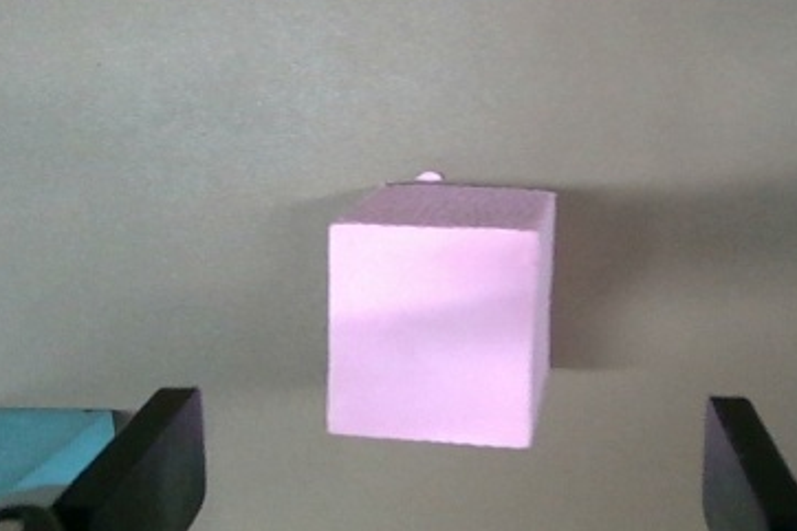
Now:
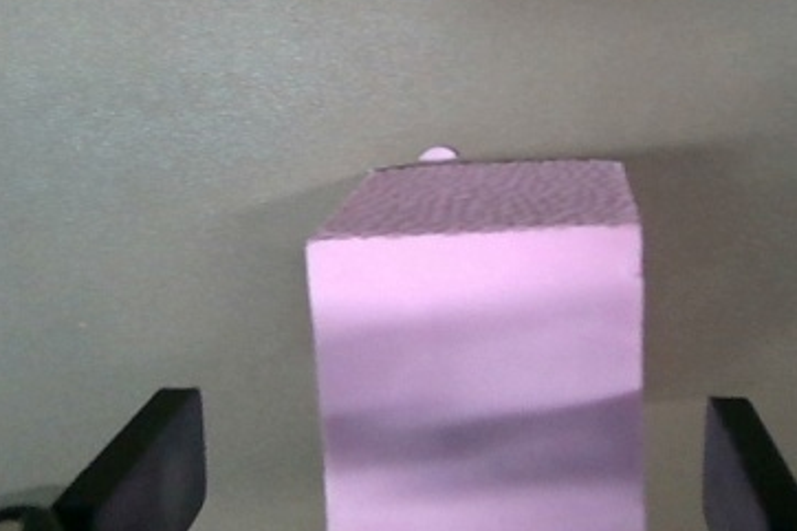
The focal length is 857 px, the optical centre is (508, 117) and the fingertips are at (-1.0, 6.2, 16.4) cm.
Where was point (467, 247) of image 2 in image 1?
[436, 237]
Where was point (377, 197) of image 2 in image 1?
[381, 201]
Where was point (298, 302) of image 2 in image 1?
[321, 268]
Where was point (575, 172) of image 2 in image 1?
[519, 196]
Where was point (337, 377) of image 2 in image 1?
[343, 317]
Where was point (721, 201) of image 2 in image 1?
[623, 228]
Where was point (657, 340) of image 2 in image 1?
[560, 321]
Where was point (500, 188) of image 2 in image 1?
[464, 202]
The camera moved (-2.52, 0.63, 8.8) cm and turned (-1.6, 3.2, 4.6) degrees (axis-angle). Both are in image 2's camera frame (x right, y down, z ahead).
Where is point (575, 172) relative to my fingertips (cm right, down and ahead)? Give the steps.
In image 1: (519, 196)
Lens distortion: small
Without the rotation = (519, 196) rotated by (1.6, -3.2, -4.6) degrees = (477, 173)
Disparity in x = 477 - 575 = -98 px
Pixels from centre = 477 - 508 = -31 px
Depth = (focal length * move right - pixels from centre * move ahead) / disparity = (857 * (-2.52) - (-31) * 8.8) / (-98) = (-2159.64 - (-272.8)) / (-98) = -1886.84 / (-98) = 19.3 cm
Right of the camera = (x - centre x) * depth / focal length = (575 - 508) * 19.3 / 857 = 1.5 cm
Down from the camera = (y - centre y) * depth / focal length = (172 - 117) * 19.3 / 857 = 1.2 cm
Offset = (right, down, depth) - fingertips = (1.5, 1.2, 19.3) - (-1.0, 6.2, 16.4) = (2.5, -5.0, 2.9) cm
Between the fingers? no
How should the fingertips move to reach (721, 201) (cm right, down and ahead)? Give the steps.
In image 1: (623, 228)
Lens distortion: small
Without the rotation = (623, 228) rotated by (1.6, -3.2, -4.6) degrees = (582, 196)
Disparity in x = 582 - 721 = -139 px
Pixels from centre = 582 - 508 = 74 px
Depth = (focal length * move right - pixels from centre * move ahead) / disparity = (857 * (-2.52) - 74 * 8.8) / (-139) = (-2159.64 - 651.2) / (-139) = -2810.84 / (-139) = 20.2 cm
Right of the camera = (x - centre x) * depth / focal length = (721 - 508) * 20.2 / 857 = 5.0 cm
Down from the camera = (y - centre y) * depth / focal length = (201 - 117) * 20.2 / 857 = 2.0 cm
Offset = (right, down, depth) - fingertips = (5.0, 2.0, 20.2) - (-1.0, 6.2, 16.4) = (6.0, -4.2, 3.8) cm
Between the fingers? no
